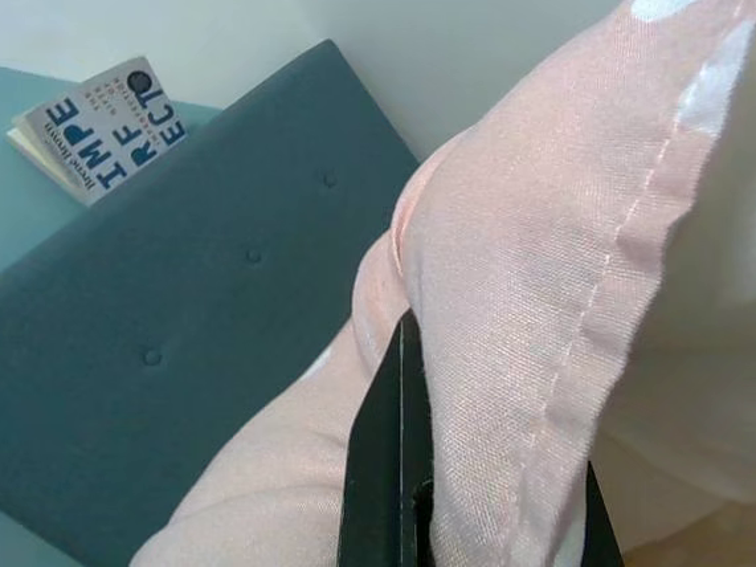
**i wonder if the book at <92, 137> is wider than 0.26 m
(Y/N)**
N

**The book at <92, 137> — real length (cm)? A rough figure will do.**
My estimate is 19 cm.

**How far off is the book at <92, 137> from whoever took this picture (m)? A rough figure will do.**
Somewhere near 0.70 m.

